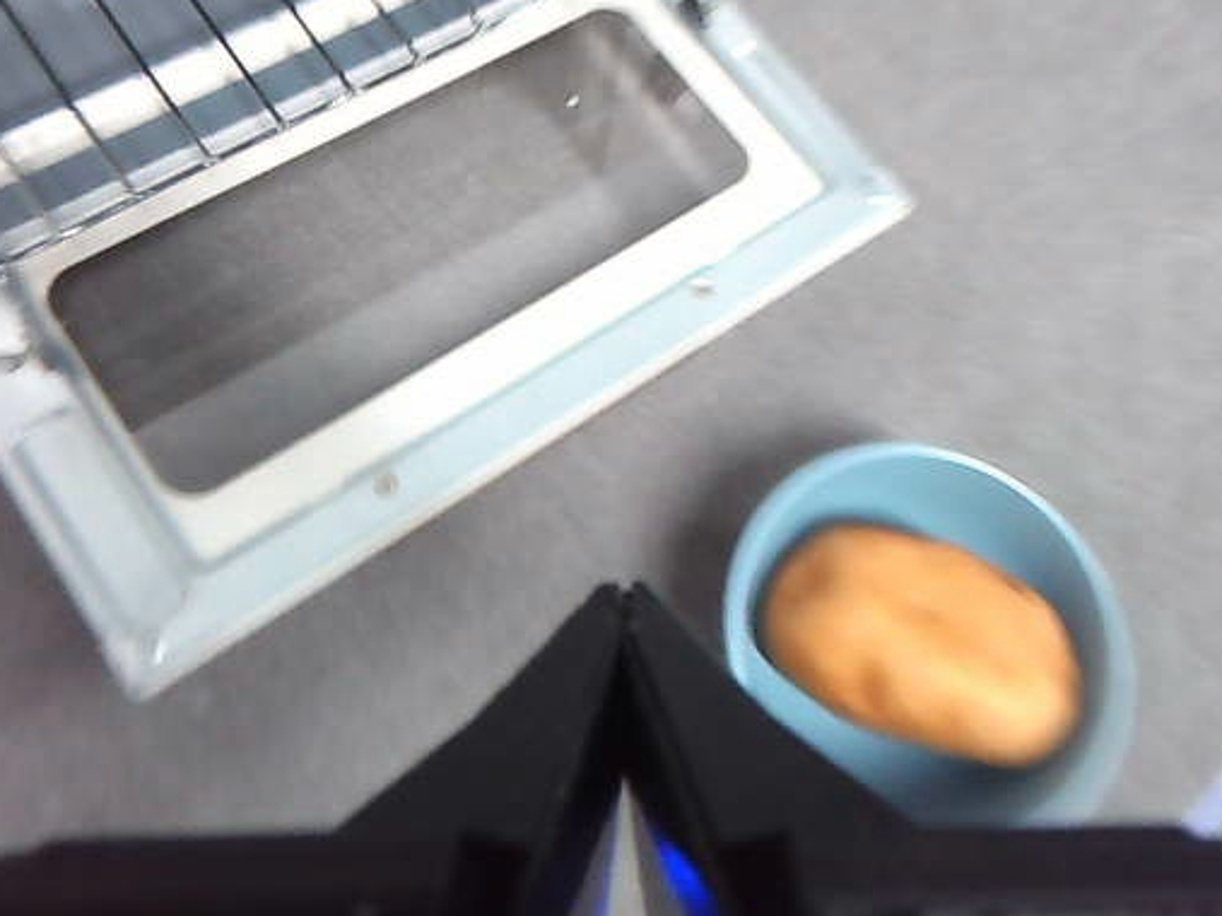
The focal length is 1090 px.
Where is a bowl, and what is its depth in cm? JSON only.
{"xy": [936, 492], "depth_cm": 35.3}
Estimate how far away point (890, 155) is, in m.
0.448
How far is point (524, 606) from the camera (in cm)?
36.2
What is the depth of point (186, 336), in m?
0.377
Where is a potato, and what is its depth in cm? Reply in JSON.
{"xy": [926, 644], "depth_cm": 31.8}
